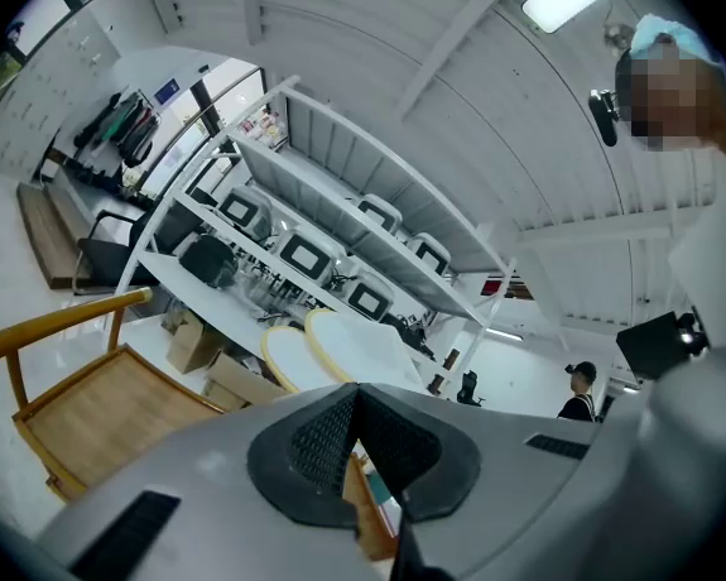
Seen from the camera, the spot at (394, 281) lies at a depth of 163.7 centimetres.
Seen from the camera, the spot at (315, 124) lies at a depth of 98.6 centimetres.
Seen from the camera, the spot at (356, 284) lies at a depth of 110.6 centimetres.
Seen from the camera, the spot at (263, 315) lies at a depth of 106.5 centimetres.
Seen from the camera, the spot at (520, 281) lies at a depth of 383.5 centimetres.
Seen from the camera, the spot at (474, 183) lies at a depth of 177.2 centimetres.
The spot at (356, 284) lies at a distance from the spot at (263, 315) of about 59.4 centimetres.
